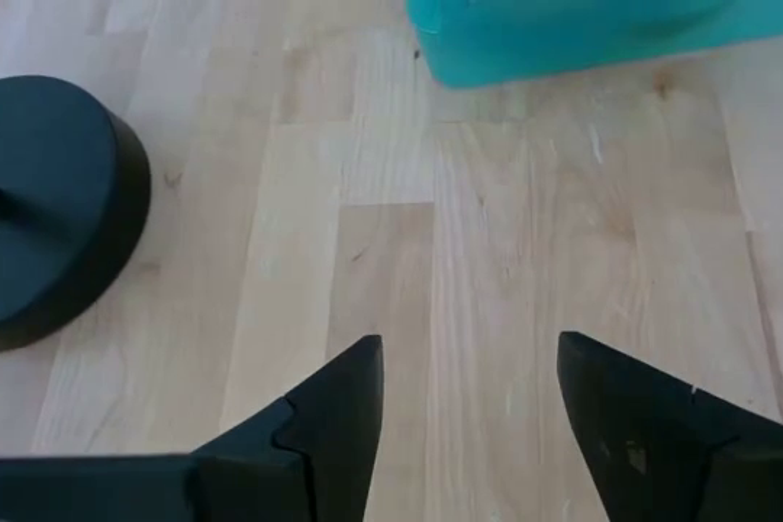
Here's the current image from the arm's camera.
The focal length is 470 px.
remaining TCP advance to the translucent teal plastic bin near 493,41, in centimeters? The translucent teal plastic bin near 493,41 is 14.7 cm ahead.
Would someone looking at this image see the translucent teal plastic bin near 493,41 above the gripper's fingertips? Yes.
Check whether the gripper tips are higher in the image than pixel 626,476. Yes.
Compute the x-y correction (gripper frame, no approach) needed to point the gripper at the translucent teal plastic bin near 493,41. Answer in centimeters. Aligning the claw with the translucent teal plastic bin near 493,41 in the tool frame takes 2.2 cm to the right and 8.0 cm up.
